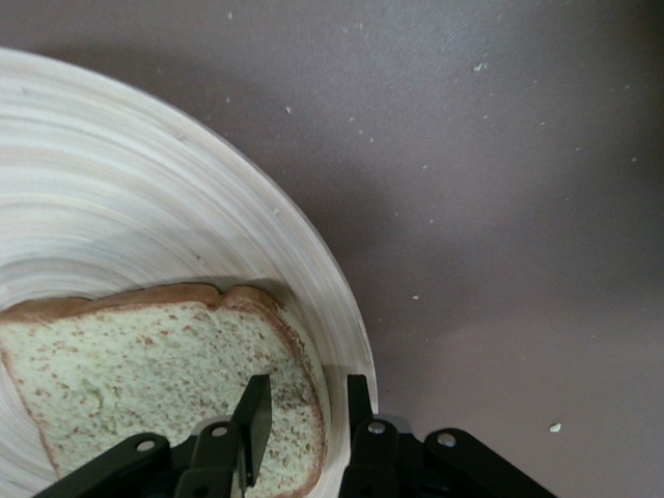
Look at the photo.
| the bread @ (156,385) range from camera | 0.174 m. |
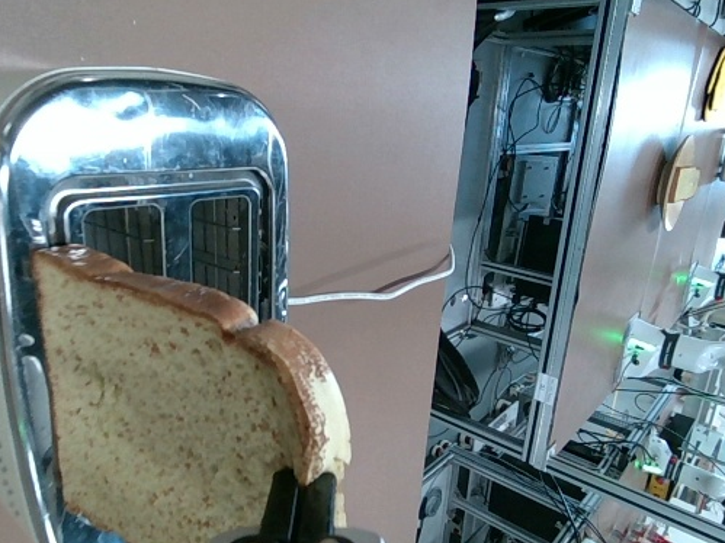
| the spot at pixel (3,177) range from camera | 0.197 m. |
